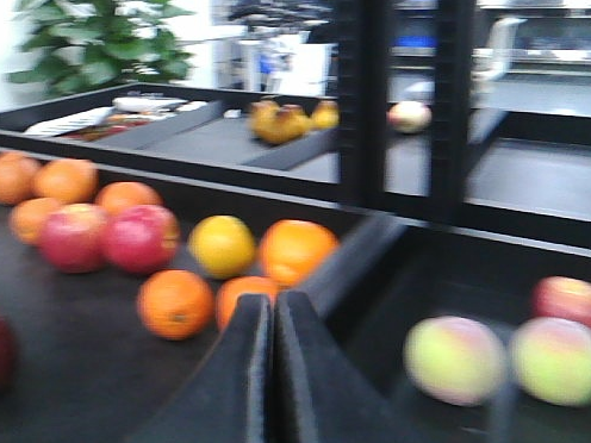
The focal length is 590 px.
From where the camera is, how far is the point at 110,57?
2.585m

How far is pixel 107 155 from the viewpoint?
3.720 ft

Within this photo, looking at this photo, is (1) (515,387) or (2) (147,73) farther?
(2) (147,73)

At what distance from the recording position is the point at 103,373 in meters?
0.588

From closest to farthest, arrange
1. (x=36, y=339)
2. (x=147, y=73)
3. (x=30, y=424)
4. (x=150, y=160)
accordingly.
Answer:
1. (x=30, y=424)
2. (x=36, y=339)
3. (x=150, y=160)
4. (x=147, y=73)

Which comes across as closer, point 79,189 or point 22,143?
point 79,189

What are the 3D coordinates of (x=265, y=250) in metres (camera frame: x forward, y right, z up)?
(0.731, -0.038, -0.036)

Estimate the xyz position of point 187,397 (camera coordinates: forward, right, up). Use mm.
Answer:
(80, -15, -23)

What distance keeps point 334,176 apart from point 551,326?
67.5 centimetres

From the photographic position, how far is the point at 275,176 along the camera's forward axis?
980mm

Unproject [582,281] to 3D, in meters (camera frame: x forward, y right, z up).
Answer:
(0.702, 0.327, -0.068)

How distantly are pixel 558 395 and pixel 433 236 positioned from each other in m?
0.265

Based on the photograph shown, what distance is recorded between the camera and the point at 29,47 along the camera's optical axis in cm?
271.6

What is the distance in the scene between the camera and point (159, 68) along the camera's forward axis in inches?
108.45

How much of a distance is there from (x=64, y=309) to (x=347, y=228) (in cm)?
38.2

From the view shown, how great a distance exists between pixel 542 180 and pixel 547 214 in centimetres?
37.8

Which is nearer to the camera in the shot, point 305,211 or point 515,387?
point 515,387

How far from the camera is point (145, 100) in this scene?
1695 mm

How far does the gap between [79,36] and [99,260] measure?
210.4 centimetres

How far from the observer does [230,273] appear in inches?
29.71

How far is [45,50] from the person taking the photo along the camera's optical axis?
9.175ft

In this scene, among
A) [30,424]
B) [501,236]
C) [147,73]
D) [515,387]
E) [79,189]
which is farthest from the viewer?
[147,73]

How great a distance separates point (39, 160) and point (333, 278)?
0.695 meters
